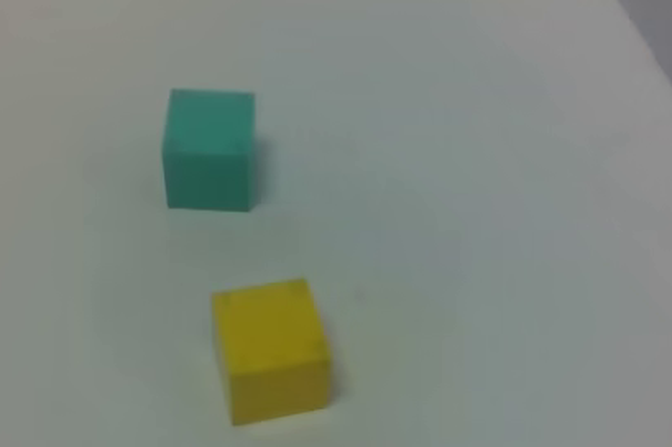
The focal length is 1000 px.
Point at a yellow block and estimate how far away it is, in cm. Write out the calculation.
Location: (270, 347)
Edges: (262, 286), (287, 415)
Size in the image = √((287 − 262)² + (415 − 286)²) = 131 px
Real size ≈ 5.5 cm
Depth = focal length × real size / size in the image = 1000 × 5.5 / 131 = 42.0 cm
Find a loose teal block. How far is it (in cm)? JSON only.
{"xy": [211, 147], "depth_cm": 47.1}
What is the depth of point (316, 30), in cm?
59.3
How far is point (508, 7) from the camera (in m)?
0.613
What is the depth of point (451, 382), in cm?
43.4
